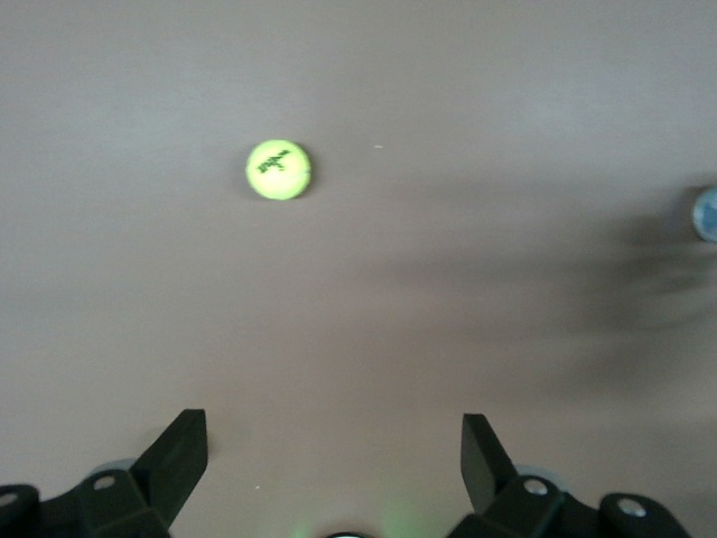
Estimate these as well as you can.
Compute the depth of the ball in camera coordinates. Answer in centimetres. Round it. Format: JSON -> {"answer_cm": 48}
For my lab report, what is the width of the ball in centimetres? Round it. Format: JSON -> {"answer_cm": 8}
